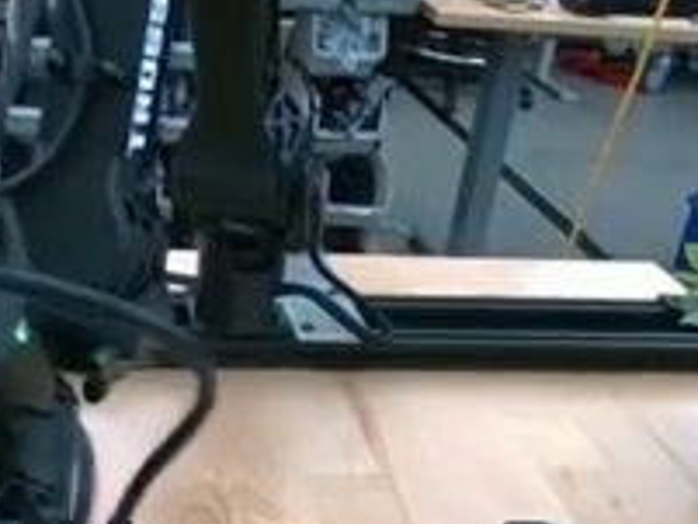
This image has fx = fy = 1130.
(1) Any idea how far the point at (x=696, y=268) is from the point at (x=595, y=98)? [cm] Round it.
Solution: Just about 407cm.
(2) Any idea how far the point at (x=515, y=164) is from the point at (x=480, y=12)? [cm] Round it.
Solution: Just about 144cm.
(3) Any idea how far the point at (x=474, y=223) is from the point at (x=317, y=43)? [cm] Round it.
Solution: Just about 84cm.
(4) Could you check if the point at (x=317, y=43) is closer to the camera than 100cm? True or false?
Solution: False.
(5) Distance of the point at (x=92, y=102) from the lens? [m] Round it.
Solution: Approximately 0.39m.
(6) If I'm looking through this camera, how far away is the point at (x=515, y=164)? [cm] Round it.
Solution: Its depth is about 374cm.
